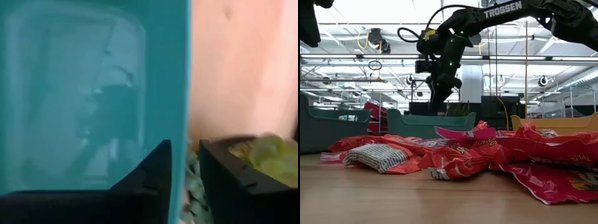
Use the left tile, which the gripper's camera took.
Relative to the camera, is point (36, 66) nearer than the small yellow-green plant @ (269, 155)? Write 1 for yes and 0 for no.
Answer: 0
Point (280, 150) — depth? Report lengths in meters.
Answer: 0.137 m
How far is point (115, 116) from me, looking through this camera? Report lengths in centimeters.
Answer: 18.9 cm
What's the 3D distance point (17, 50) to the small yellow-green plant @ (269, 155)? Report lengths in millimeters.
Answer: 215 mm
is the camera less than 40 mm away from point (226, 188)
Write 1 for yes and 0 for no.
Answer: 0
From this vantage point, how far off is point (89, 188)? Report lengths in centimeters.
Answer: 19.0 cm
